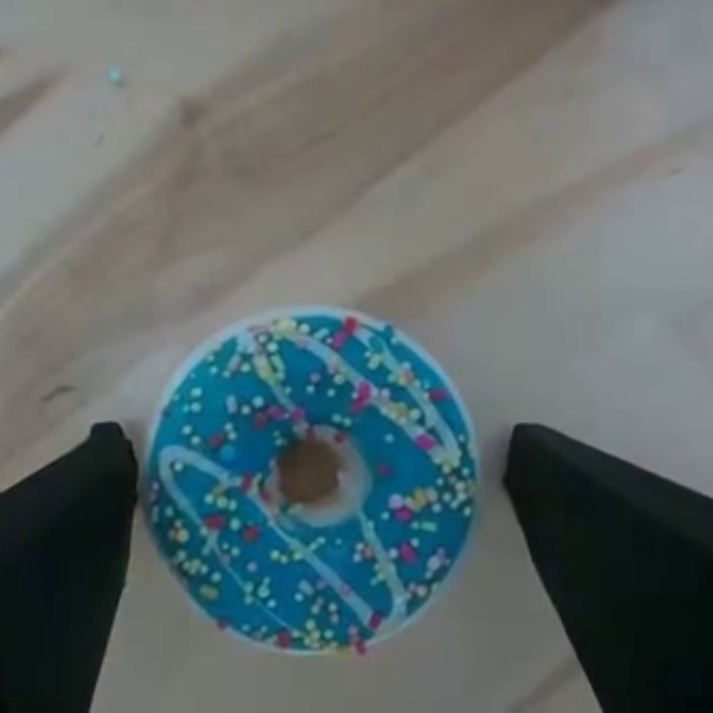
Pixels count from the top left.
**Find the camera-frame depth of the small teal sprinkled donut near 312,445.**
Roughly 9.6 cm from the viewpoint.

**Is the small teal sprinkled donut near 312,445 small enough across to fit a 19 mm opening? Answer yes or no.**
No

